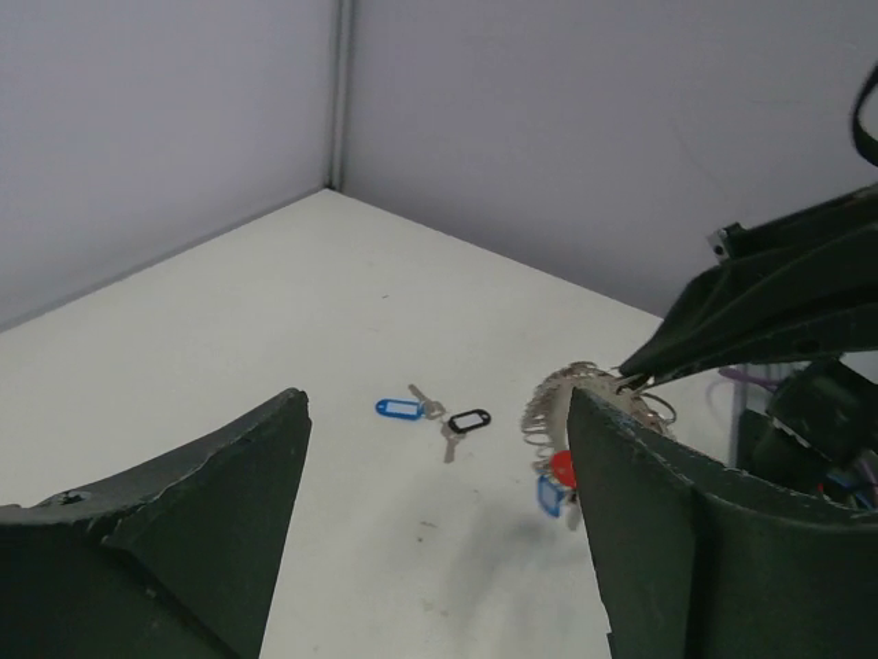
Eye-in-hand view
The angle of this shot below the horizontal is 36°.
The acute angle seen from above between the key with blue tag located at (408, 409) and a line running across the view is 3°.
